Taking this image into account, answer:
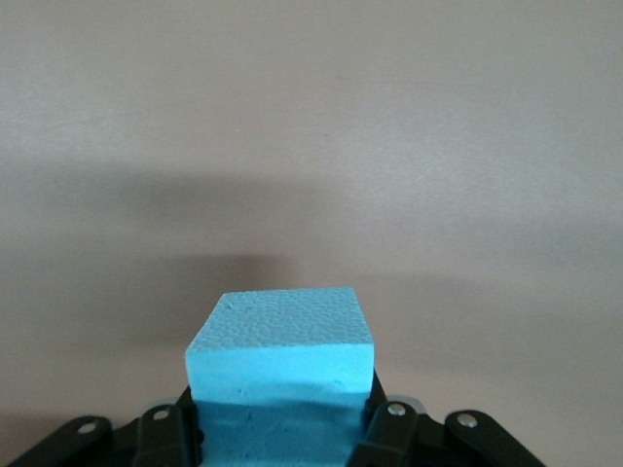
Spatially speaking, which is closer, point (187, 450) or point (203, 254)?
point (187, 450)

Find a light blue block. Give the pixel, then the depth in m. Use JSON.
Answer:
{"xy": [280, 342], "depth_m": 0.116}

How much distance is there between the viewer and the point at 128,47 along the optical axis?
248 millimetres

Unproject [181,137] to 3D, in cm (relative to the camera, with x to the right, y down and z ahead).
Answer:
(-9.0, -6.6, 25.6)

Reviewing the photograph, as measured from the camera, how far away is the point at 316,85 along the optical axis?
0.828 feet

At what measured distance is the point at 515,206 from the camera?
26.5 centimetres

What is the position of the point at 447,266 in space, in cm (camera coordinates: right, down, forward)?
(9.6, 2.2, 27.0)

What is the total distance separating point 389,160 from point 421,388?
17.2 cm

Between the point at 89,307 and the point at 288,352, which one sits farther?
the point at 89,307

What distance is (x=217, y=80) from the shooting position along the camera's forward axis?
0.824 feet

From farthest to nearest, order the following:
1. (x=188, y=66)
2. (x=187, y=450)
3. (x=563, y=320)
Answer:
(x=563, y=320) > (x=188, y=66) > (x=187, y=450)

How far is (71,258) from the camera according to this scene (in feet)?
0.866

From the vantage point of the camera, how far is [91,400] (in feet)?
0.915

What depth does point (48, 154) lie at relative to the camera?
0.838ft

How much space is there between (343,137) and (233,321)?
0.163 m

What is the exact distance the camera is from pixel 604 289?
27.4cm

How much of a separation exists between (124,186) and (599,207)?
33.5 cm

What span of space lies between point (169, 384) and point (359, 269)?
6.48 inches
